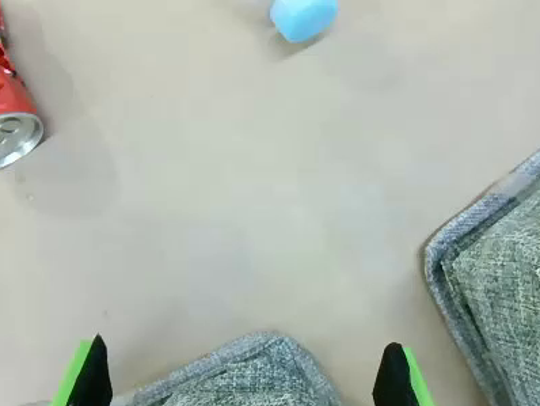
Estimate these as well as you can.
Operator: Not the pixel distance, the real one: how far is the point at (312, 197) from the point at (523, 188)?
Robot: 116 mm
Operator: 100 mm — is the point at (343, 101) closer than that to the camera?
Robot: No
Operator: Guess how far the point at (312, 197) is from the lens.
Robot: 248 mm
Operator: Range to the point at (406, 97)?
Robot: 255 mm
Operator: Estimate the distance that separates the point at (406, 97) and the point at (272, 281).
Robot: 121 mm
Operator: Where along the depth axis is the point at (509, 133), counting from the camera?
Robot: 251 mm
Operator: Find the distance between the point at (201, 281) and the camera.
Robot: 243 mm
